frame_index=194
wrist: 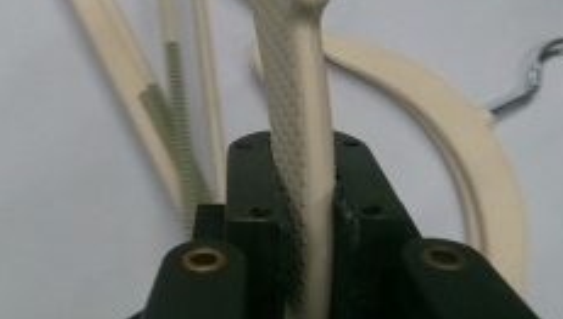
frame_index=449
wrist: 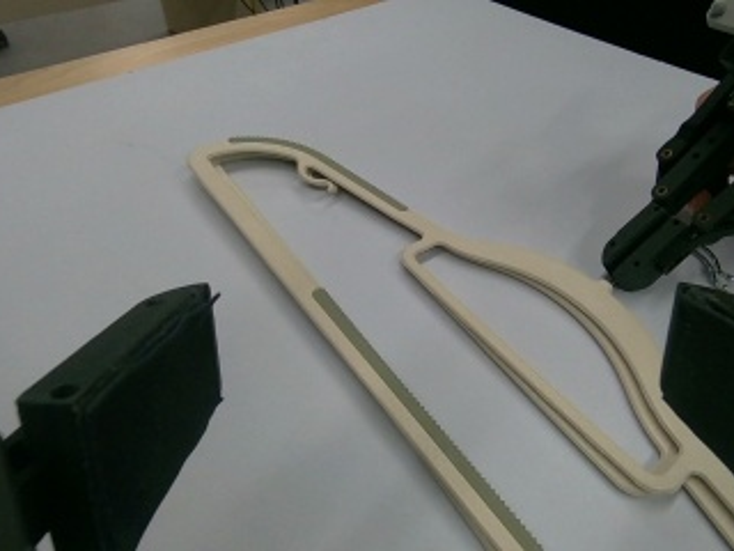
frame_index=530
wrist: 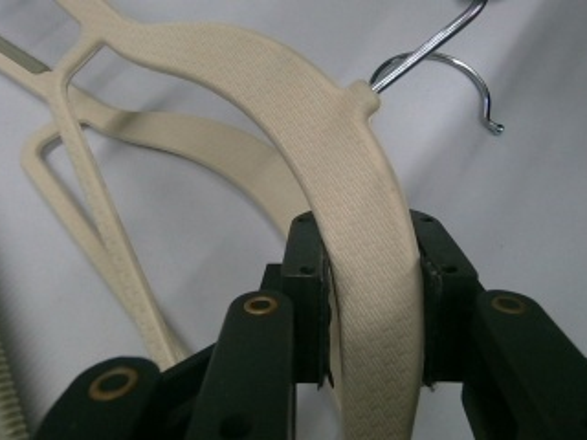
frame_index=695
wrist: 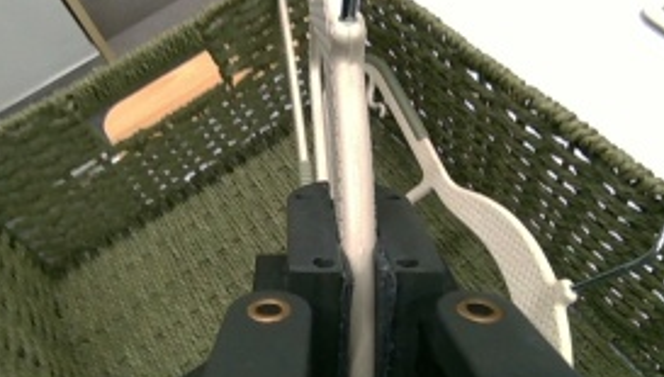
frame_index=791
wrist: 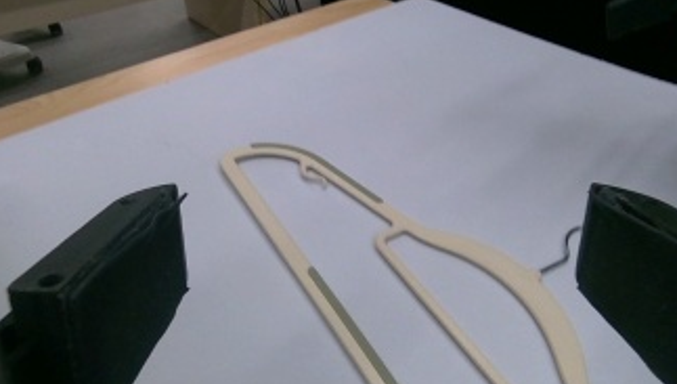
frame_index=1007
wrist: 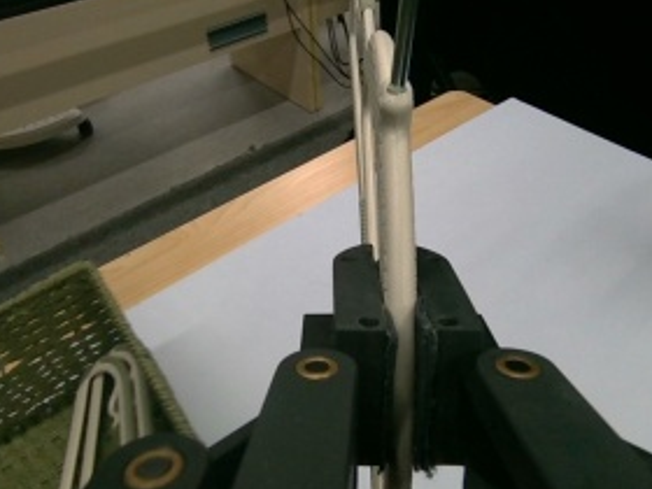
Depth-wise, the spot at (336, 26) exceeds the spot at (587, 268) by 1411 mm.
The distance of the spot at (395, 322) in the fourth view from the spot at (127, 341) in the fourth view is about 278 mm.
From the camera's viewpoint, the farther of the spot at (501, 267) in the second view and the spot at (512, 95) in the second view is the spot at (512, 95) in the second view.
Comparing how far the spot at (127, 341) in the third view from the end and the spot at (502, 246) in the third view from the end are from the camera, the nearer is the spot at (502, 246) in the third view from the end.
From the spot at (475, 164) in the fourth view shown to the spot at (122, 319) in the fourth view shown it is 231 mm.
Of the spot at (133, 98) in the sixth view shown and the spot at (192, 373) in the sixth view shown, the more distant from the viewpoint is the spot at (133, 98) in the sixth view shown.
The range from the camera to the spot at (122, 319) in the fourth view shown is 321 mm.
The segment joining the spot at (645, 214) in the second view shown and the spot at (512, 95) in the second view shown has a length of 190 mm.
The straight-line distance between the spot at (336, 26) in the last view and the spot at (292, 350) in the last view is 1727 mm.
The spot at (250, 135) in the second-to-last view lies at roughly 391 mm from the camera.
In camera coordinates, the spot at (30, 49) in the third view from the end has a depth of 1265 mm.
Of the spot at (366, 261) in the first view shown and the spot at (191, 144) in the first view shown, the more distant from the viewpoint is the spot at (191, 144) in the first view shown.
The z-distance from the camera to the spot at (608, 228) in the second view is 289 mm.
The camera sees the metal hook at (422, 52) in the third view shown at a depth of 159 mm.
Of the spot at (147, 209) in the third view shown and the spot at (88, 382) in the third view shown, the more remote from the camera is the spot at (147, 209) in the third view shown.
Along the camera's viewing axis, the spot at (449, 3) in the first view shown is 263 mm out.
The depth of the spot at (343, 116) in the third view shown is 76 mm.
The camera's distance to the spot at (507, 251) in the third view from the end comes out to 211 mm.
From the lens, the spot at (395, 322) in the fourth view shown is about 81 mm away.
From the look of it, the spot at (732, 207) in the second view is 225 mm from the camera.
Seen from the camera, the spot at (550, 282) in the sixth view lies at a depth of 490 mm.
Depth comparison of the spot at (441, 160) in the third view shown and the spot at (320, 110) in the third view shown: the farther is the spot at (441, 160) in the third view shown.
